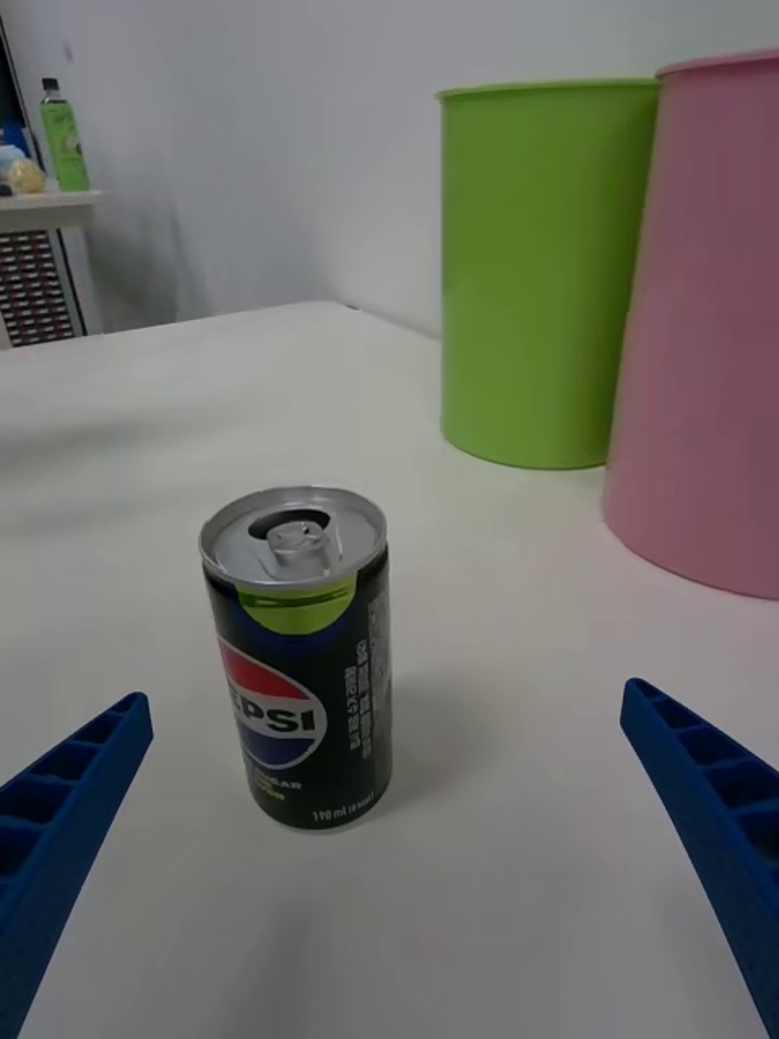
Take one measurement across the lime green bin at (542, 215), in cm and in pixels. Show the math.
Physical size: about 22.0 cm
Edges: (548, 84), (550, 468)
Size in pixels = sqrt((550 - 548)^2 + (468 - 84)^2) = 384 px
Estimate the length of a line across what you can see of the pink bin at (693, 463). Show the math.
Physical size: about 22.4 cm
Edges: (691, 62), (691, 578)
Size in pixels = 578 - 62 = 516 px
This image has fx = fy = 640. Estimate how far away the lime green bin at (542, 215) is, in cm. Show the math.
Distance from the camera = focal length * physical size / size in pixels = 640 * 22.0 / 384 = 36.7 cm
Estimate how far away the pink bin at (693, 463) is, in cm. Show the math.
Distance from the camera = focal length * physical size / size in pixels = 640 * 22.4 / 516 = 27.8 cm
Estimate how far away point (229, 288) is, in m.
1.220
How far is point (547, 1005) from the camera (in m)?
0.166
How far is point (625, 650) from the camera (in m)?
0.282
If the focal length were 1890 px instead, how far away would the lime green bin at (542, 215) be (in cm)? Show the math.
Distance from the camera = focal length * physical size / size in pixels = 1890 * 22.0 / 384 = 108.3 cm
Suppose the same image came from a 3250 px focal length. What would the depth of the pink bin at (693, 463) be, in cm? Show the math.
Distance from the camera = focal length * physical size / size in pixels = 3250 * 22.4 / 516 = 141.1 cm
